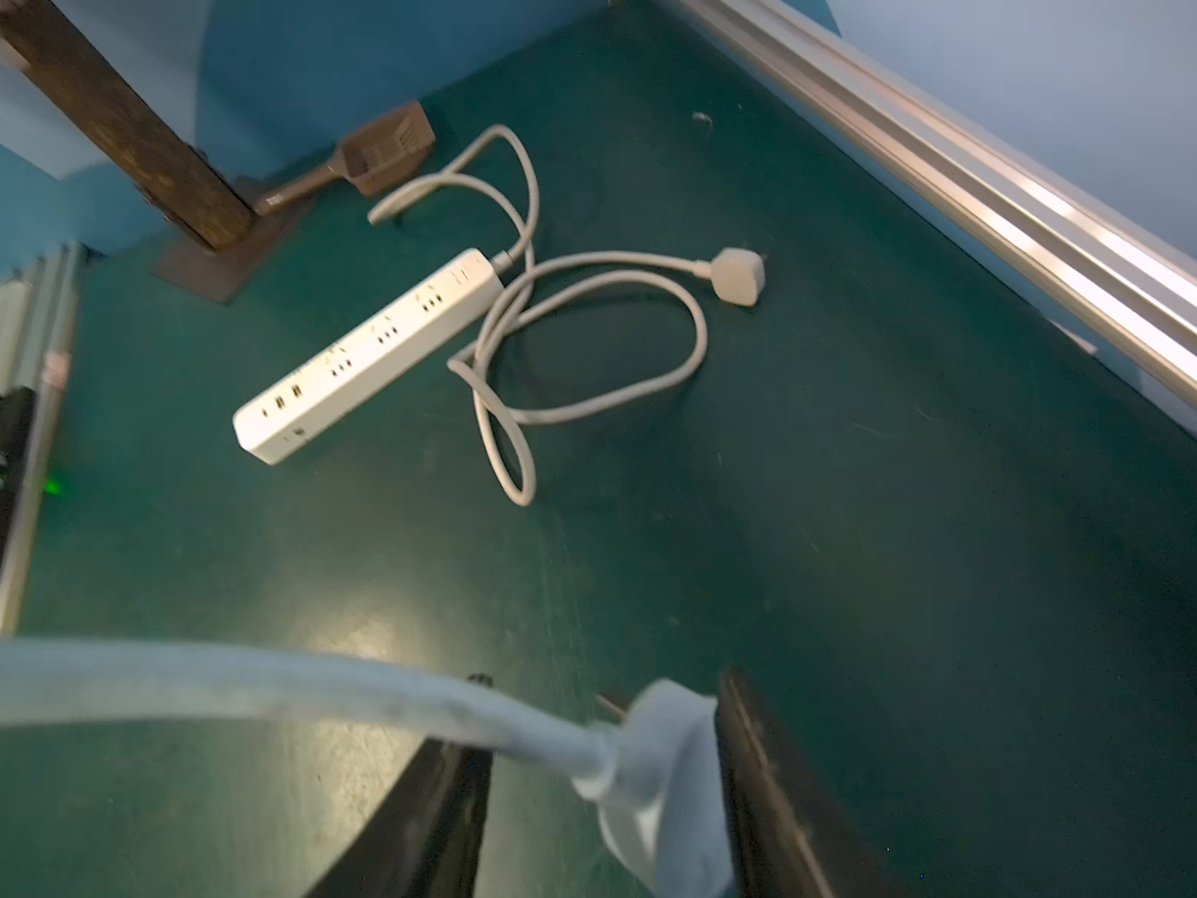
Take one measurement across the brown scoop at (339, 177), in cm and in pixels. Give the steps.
True span ≈ 20.0 cm
Edges: (270, 214), (432, 128)
Apparent span = √((432 - 270)² + (214 - 128)²) = 183 px
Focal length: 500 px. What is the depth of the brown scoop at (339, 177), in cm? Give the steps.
Depth = focal length × true span / apparent span = 500 × 20.0 / 183 = 54.6 cm
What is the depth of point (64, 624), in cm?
36.4
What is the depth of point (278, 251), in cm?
52.3
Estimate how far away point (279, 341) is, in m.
0.460
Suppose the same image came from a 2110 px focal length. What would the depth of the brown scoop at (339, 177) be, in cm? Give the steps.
Depth = focal length × true span / apparent span = 2110 × 20.0 / 183 = 230.6 cm
